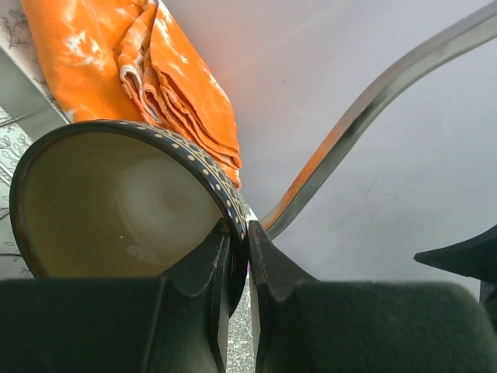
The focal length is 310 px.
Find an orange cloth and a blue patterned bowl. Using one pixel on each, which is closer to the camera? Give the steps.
Orange cloth: pixel (118, 60), depth ≈ 30.6 cm
Blue patterned bowl: pixel (78, 175), depth ≈ 14.8 cm
Depths: 14.8 < 30.6
Closer: blue patterned bowl
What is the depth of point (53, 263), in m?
0.152
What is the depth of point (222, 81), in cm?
51.5
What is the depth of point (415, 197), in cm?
53.9
